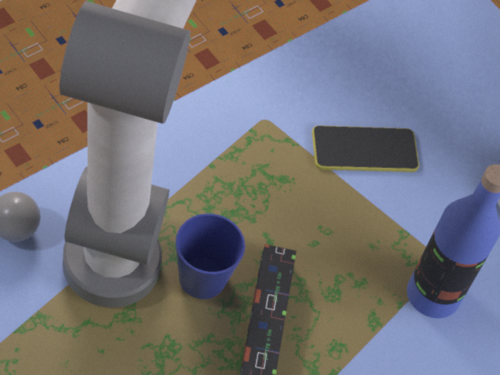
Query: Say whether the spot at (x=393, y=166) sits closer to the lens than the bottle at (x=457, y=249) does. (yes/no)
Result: No.
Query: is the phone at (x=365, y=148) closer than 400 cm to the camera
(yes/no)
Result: Yes.
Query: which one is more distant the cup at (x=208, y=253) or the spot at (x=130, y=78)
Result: The cup at (x=208, y=253).
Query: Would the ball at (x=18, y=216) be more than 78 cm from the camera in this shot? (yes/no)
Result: Yes.
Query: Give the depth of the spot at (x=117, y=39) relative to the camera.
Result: 136 cm.
